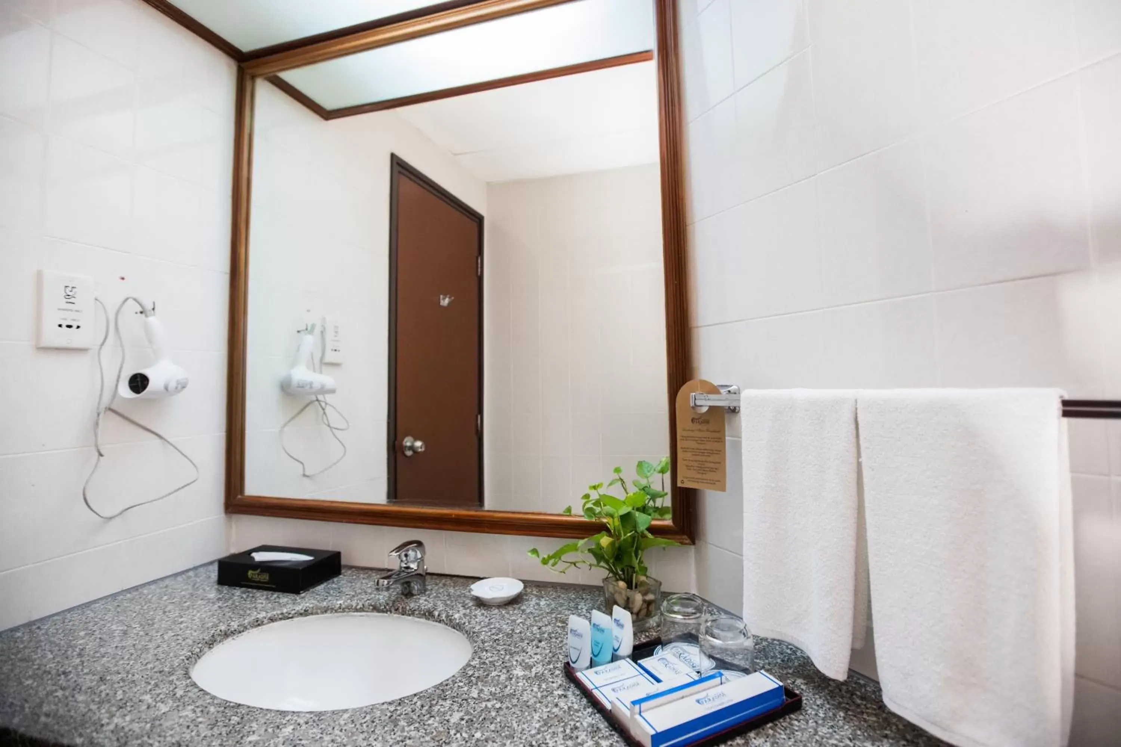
Operator: check: width of the folded white towel at 802,522 < 64 millimeters?
Robot: No
Operator: What is the longest measurement of the white electrical outlet plate at 65,310 in mm?
Robot: 132 millimeters
Operator: Quick one: is the hanging door tag at 701,441 under 100 millimeters wide?
Robot: Yes
Operator: Is the width of the white electrical outlet plate at 65,310 above 200 millimeters?
Robot: No
Operator: Can the hand, opened 200 millimeters, get around the wall-mounted hair dryer at 156,372?
Robot: Yes
